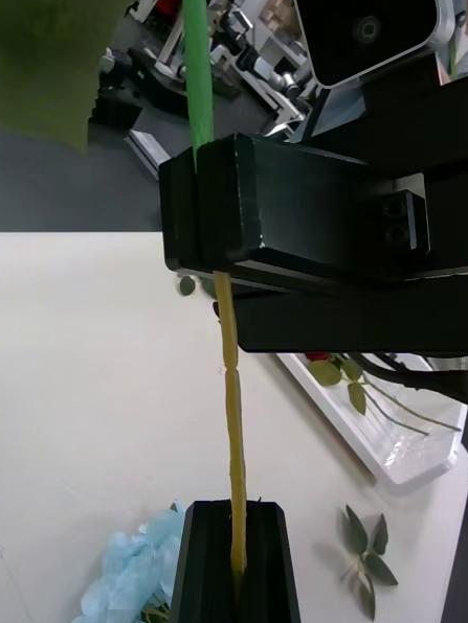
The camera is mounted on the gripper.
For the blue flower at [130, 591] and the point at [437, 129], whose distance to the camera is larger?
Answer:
The blue flower at [130, 591]
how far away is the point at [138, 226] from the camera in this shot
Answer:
About 2162 mm
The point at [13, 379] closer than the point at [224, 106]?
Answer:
Yes
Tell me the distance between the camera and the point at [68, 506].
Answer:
About 366 mm
